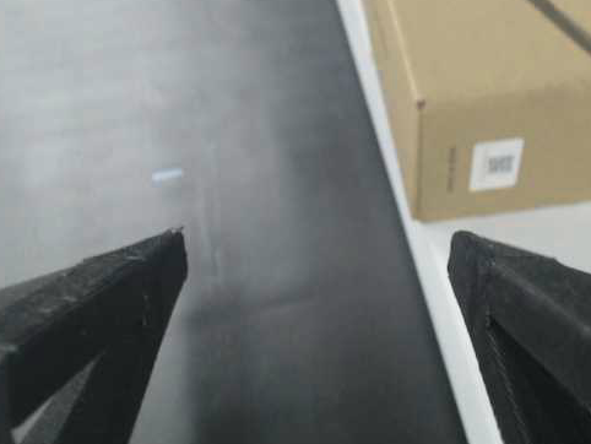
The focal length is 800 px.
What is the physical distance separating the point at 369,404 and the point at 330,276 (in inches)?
2.99

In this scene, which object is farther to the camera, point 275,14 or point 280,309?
point 275,14

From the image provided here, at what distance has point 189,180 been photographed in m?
0.478

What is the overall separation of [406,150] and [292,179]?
4.68 inches

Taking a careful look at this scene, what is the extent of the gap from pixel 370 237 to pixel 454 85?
0.134 metres

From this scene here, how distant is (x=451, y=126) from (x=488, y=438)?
138 mm

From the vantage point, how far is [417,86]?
1.057ft

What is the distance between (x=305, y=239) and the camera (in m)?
0.441

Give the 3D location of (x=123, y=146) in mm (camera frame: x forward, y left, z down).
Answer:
(503, 108, -47)

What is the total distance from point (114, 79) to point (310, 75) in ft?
0.442

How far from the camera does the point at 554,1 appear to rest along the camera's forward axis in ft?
1.139

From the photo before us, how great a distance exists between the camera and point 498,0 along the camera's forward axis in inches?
13.84

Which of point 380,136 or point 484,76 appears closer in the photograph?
point 484,76

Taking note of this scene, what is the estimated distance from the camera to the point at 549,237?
36.7cm

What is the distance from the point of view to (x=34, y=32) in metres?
0.589

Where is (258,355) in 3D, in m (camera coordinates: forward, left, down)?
(0.399, 0.019, 0.066)

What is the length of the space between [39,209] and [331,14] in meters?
0.242

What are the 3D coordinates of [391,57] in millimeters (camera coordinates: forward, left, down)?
(386, -47, -80)

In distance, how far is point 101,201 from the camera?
1.559 ft

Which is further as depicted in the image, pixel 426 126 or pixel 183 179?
pixel 183 179

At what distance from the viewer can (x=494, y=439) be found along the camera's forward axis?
1.140ft
